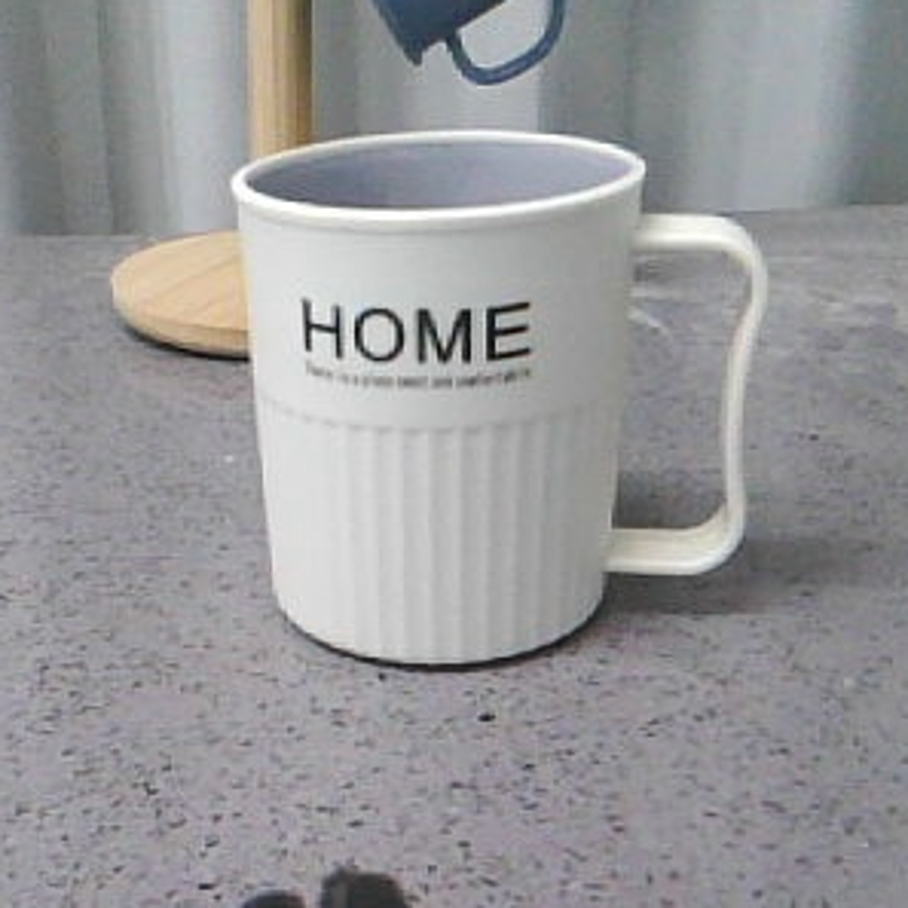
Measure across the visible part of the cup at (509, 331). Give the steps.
True span: about 11.3 cm
Edges: (490, 132), (539, 646)
Span in the image = sqrt((539 - 490)^2 + (646 - 132)^2) = 516 px
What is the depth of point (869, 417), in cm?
43.4
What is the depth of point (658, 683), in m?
0.304
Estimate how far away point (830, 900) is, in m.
0.240
